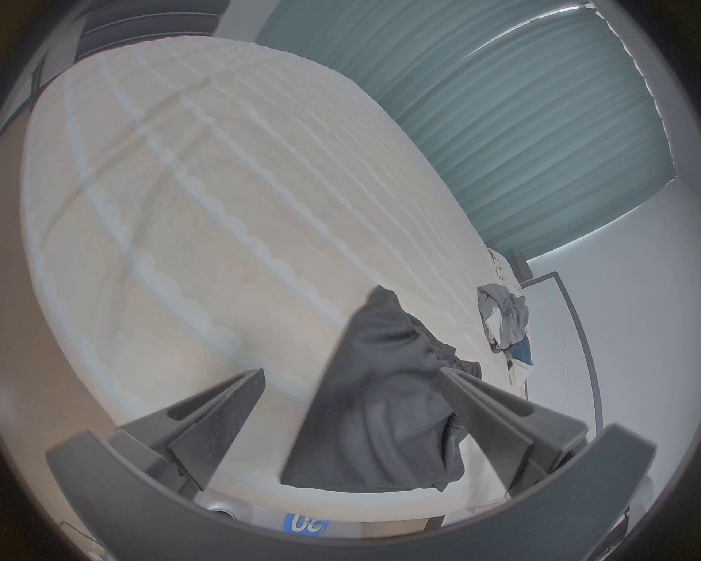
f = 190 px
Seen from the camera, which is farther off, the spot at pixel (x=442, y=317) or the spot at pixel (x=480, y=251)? The spot at pixel (x=480, y=251).
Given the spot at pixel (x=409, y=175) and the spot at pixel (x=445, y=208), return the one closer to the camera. The spot at pixel (x=409, y=175).
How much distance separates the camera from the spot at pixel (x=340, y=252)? 22.0 cm.
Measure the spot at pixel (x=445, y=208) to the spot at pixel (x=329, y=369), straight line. 78.7 cm.
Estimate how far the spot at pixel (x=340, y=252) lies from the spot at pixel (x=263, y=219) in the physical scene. 9.3 cm.
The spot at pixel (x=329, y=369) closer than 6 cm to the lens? No.
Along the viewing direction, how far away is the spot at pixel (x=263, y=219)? 17.0 cm.
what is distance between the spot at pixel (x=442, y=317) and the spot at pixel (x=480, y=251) 88.6 cm.
